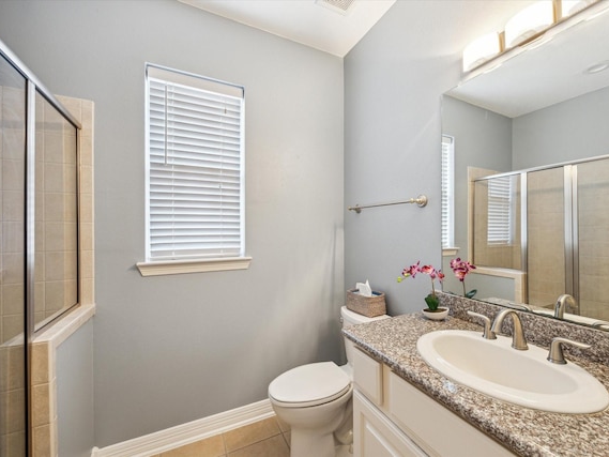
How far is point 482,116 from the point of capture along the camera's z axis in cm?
111

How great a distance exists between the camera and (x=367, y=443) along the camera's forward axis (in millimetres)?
928

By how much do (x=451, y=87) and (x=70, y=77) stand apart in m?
1.90

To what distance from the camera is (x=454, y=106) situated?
1209 millimetres

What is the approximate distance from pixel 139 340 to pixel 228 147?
126cm

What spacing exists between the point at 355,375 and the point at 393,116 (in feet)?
4.63

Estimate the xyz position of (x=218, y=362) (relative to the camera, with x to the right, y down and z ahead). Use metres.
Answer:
(-0.53, 0.84, 1.66)

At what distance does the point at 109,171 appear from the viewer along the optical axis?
1429 millimetres

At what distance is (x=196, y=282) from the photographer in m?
1.61

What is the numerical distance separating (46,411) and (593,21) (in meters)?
2.25

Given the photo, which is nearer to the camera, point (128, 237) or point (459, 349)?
point (459, 349)

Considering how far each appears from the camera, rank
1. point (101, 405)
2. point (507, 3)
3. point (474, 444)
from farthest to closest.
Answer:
point (101, 405)
point (507, 3)
point (474, 444)

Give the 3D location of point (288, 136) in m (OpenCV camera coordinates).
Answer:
(-0.11, -0.65, 1.84)

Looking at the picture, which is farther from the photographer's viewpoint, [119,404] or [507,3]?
[119,404]

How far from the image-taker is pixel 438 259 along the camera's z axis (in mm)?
1263

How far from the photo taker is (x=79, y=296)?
53.6 inches

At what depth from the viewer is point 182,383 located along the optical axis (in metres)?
1.57

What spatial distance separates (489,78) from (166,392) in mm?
2278

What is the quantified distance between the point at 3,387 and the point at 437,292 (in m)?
1.67

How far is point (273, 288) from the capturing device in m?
1.80

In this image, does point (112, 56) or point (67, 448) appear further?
point (112, 56)

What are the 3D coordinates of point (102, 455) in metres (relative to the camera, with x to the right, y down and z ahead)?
(-1.06, 1.19, 1.40)

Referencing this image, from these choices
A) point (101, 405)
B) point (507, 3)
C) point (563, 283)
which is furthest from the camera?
point (101, 405)
